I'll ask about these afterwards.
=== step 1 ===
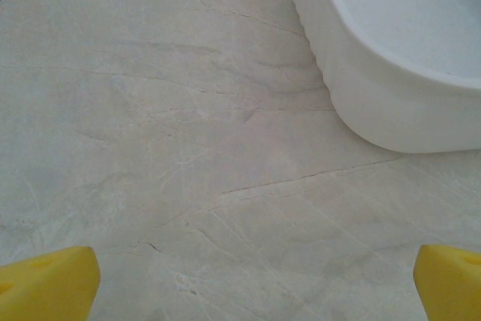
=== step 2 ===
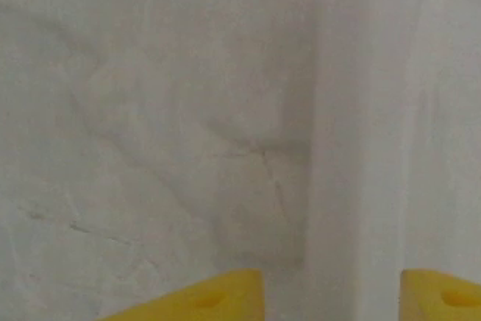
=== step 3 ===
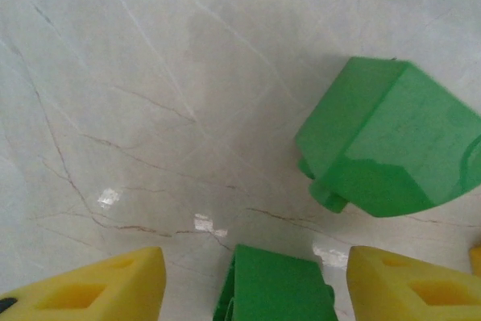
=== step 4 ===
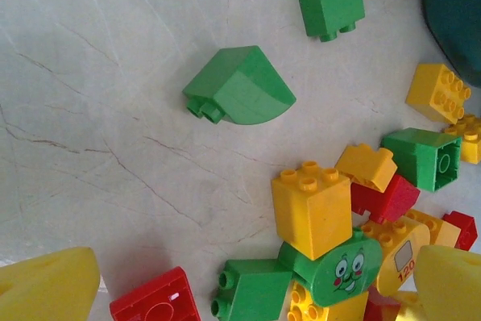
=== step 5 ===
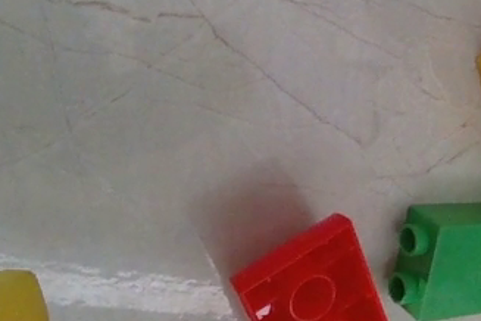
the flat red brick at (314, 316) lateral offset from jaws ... 0.4 cm left
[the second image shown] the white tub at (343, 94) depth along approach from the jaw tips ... 4.5 cm
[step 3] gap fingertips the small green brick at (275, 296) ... 1.1 cm
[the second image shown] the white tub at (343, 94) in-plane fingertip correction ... 0.3 cm right, 1.4 cm up
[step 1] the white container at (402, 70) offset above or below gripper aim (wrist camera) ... 4.5 cm up
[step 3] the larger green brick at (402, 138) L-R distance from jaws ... 2.8 cm right
